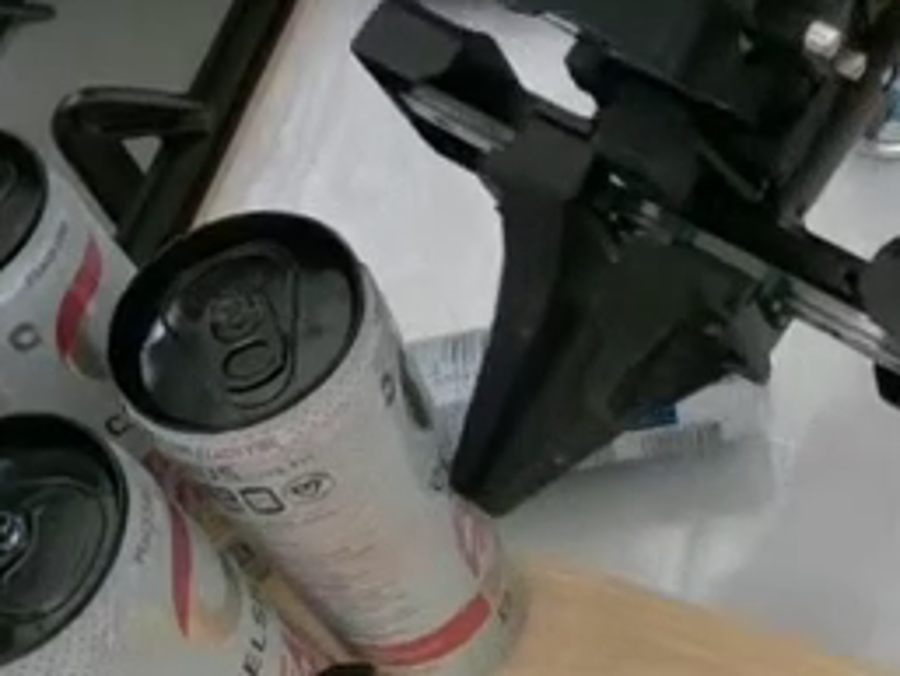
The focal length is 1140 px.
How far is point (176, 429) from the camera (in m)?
0.22
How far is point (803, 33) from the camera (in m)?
0.20
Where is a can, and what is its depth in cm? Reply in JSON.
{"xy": [267, 380], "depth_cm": 21.9}
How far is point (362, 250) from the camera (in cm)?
49.5
